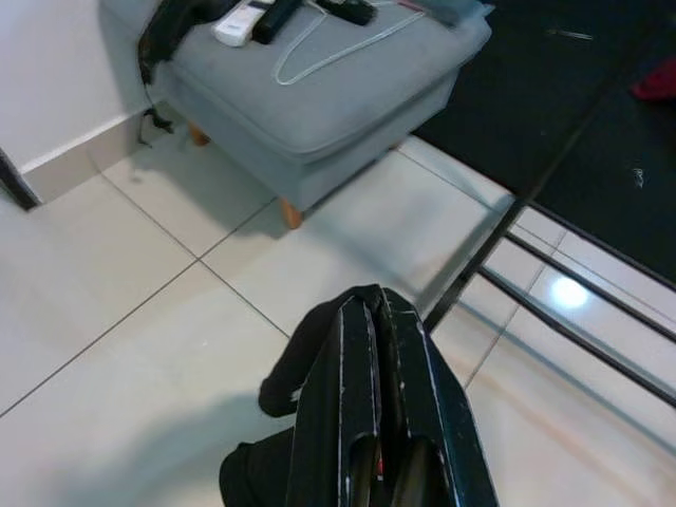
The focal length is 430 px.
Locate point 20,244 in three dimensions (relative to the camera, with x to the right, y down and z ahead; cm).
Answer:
(-66.5, -2.1, 87.9)

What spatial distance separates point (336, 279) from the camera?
905mm

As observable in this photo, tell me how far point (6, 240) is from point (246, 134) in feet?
1.93

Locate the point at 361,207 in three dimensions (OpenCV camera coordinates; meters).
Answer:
(0.046, -0.111, 1.014)

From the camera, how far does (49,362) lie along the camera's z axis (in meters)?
0.76

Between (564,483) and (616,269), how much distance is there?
1.571 ft

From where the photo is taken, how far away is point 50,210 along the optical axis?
92.9cm

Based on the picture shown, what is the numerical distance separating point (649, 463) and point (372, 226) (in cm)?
67.8

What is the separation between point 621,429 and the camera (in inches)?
30.59

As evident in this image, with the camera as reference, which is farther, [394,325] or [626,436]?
[626,436]

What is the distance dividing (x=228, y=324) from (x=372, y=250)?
342 mm

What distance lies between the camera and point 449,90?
901mm

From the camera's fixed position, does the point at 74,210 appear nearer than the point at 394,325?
No

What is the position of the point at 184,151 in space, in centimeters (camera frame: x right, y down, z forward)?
(-38.9, -25.4, 105.2)

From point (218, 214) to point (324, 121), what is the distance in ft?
1.41

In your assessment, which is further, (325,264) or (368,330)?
(325,264)

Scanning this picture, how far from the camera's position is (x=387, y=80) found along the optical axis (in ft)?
2.25

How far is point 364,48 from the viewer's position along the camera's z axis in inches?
27.83

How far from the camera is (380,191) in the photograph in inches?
41.21

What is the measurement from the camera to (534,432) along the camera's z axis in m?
0.77

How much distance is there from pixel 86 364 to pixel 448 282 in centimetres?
72.0
